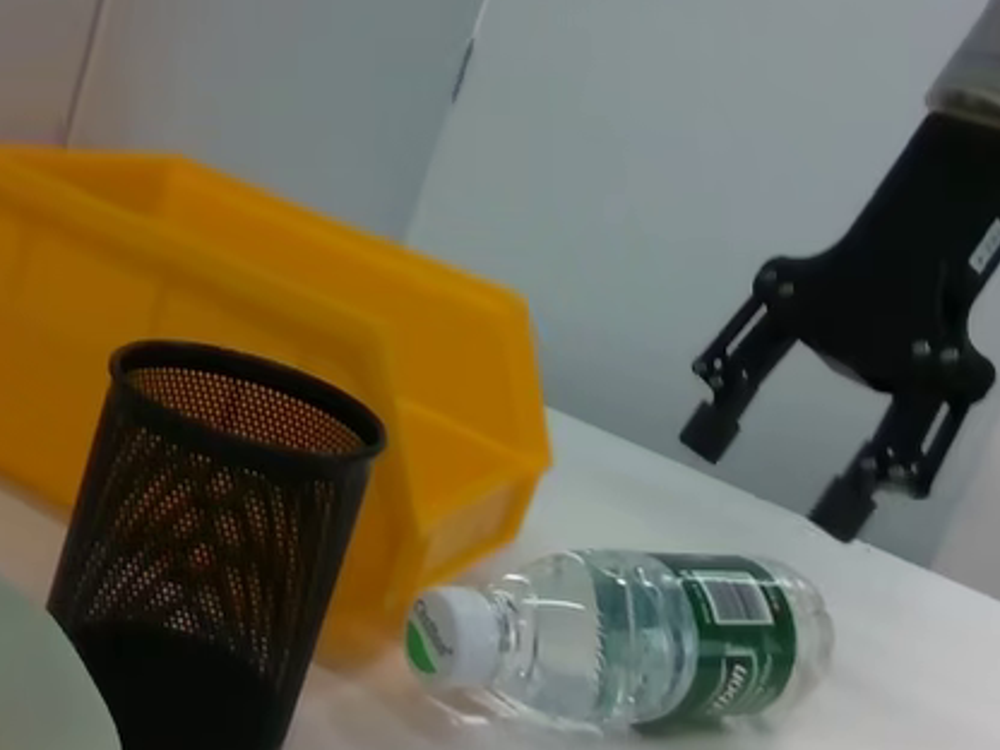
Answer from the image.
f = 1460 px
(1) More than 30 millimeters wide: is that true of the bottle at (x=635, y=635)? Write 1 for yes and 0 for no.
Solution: 1
